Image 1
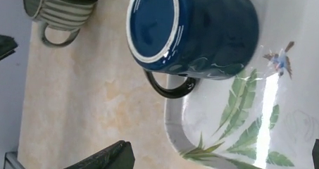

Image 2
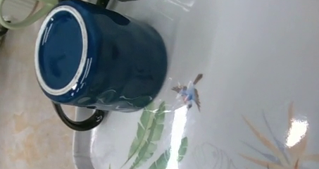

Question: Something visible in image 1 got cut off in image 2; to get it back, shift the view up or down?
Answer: Down.

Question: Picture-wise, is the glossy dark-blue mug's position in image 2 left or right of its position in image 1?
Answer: Left.

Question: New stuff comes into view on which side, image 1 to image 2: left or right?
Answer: Right.

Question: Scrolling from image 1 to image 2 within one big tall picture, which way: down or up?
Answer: Up.

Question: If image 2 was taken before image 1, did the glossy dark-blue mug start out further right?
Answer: No.

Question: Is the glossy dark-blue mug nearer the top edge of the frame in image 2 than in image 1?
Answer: No.

